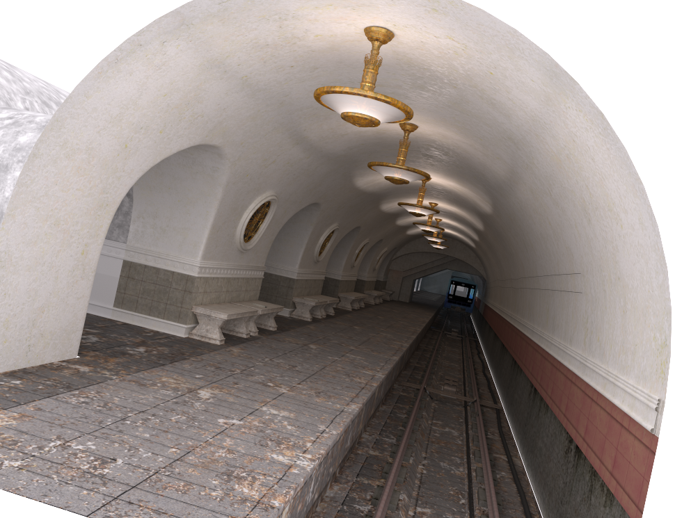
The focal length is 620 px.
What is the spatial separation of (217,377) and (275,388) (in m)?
0.72

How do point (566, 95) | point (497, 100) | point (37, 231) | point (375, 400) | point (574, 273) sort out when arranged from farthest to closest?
point (375, 400) → point (574, 273) → point (497, 100) → point (37, 231) → point (566, 95)

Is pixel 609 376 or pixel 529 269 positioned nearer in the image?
pixel 609 376

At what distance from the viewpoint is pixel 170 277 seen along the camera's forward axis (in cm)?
978

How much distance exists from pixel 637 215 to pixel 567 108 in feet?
3.53

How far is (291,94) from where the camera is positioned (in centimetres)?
790

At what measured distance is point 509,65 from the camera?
545 centimetres

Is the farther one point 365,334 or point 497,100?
point 365,334

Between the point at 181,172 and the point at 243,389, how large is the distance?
3755 millimetres

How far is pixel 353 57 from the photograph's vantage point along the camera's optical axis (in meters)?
6.90

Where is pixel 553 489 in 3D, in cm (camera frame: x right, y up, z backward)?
(265, -294, -786)

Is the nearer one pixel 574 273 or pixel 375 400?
pixel 574 273

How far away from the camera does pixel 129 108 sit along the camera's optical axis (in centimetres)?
616

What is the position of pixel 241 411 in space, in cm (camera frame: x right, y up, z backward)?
(-106, -155, -630)

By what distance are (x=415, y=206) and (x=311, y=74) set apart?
23.1 ft

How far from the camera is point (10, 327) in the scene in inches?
230

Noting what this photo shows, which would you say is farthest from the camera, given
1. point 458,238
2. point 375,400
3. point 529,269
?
point 458,238

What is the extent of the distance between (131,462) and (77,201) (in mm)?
3055

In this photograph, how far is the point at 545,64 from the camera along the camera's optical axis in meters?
4.86

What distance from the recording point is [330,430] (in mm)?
6315

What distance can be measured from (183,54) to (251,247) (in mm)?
5847

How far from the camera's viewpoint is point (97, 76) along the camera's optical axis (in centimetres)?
545

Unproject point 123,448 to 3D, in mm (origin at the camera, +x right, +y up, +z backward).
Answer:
(-1665, -1425, -4637)
